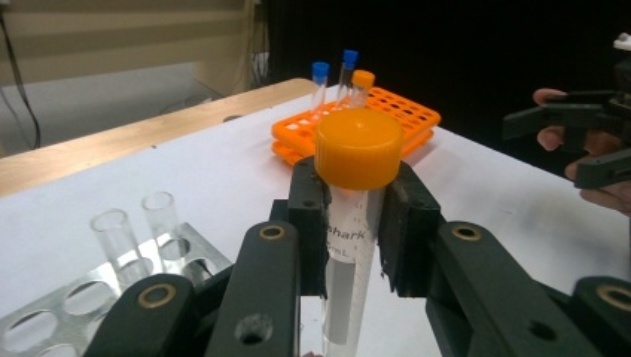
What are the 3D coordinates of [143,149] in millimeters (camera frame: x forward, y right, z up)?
(385, -205, 35)

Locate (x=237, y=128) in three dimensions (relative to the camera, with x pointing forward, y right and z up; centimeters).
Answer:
(45.9, -11.0, 7.1)

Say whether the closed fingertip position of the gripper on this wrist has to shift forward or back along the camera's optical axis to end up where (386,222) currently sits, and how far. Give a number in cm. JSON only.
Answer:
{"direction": "back", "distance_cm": 2.1}

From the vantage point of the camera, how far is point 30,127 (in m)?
1.288

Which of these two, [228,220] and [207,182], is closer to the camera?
[228,220]

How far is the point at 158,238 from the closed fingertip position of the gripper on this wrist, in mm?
122

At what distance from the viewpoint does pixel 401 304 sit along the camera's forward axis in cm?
26.7

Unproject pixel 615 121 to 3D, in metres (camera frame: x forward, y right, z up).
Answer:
(0.281, 0.263, 0.050)

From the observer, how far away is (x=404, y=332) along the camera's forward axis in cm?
24.7

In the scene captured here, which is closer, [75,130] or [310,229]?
[310,229]

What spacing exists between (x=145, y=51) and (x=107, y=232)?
161.1 centimetres

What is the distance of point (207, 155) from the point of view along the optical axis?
396 mm

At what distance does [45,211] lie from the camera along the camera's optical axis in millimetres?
289

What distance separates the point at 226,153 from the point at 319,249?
34.6cm

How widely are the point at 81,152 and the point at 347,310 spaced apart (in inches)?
16.62

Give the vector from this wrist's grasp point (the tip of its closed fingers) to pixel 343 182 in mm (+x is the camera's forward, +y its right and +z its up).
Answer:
(-28, -3, 1)

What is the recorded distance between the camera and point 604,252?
350mm

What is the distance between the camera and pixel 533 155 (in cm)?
92.1

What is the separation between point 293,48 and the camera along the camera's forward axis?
1466 millimetres

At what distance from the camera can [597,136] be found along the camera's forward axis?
1.003 feet

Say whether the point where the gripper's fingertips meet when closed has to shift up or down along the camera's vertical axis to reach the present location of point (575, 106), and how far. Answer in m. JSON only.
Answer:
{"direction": "up", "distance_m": 0.071}

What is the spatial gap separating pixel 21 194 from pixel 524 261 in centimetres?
49.5

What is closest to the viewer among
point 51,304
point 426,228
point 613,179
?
point 426,228

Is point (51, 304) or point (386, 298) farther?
point (386, 298)

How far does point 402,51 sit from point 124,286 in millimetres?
1183

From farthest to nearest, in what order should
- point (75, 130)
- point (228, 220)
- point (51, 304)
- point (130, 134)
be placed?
point (75, 130) → point (130, 134) → point (228, 220) → point (51, 304)

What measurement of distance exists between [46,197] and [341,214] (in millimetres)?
338
